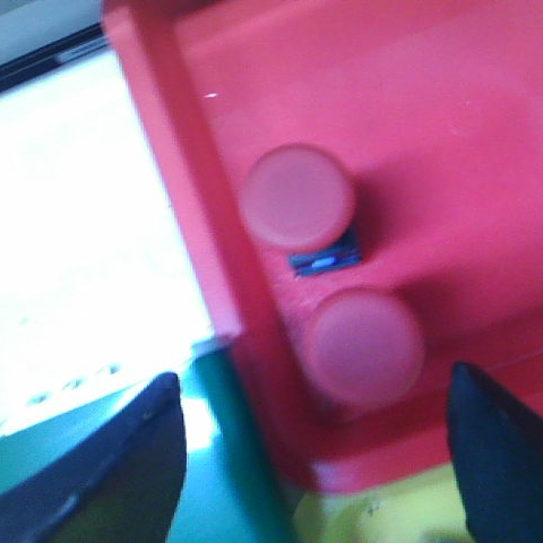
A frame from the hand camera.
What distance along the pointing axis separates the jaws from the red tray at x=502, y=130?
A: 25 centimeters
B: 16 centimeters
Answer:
B
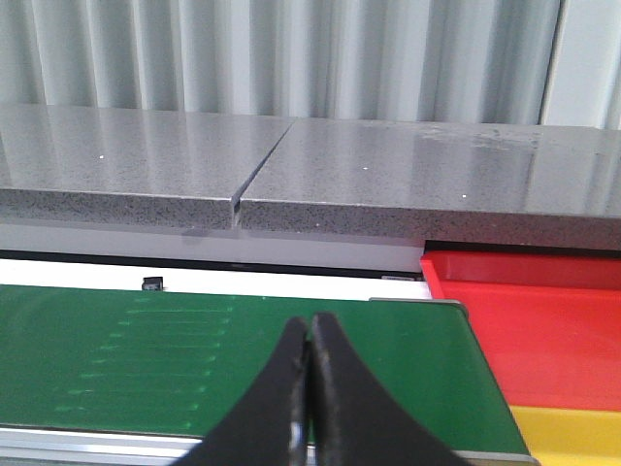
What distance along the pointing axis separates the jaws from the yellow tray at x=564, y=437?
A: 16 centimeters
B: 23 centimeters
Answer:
A
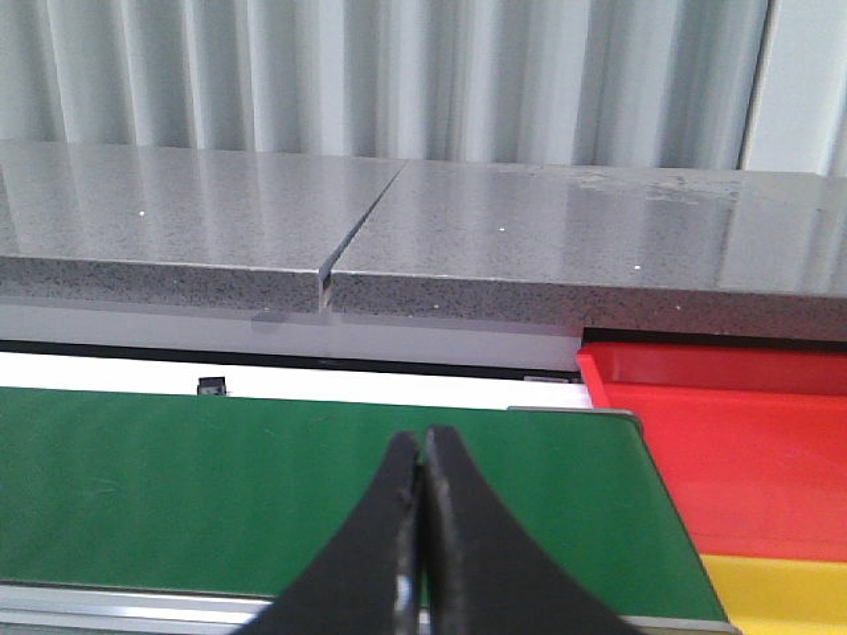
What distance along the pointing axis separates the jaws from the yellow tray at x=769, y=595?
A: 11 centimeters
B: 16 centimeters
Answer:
B
